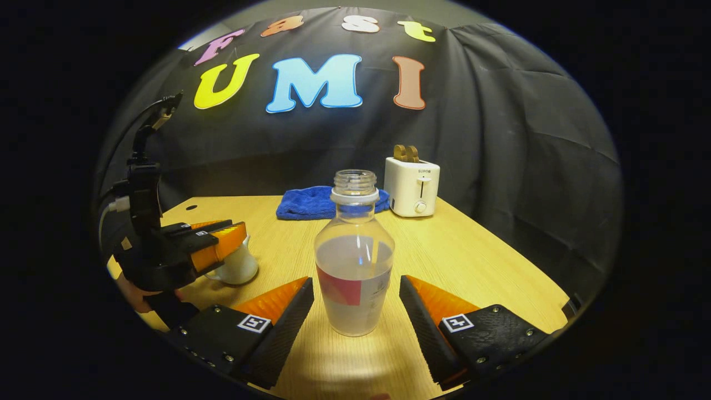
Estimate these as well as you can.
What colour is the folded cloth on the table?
Blue.
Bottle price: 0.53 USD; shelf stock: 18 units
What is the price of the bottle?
0.53 USD.
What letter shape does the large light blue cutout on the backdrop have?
The letter M.
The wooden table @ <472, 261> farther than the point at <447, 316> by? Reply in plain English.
Subtracting the depth of the point at <447, 316> from that of the wooden table @ <472, 261> gives 0.197 m.
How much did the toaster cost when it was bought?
I can't tell from the photo.
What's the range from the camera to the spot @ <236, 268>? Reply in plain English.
Relative to the camera, the spot @ <236, 268> sits at a depth of 0.201 m.
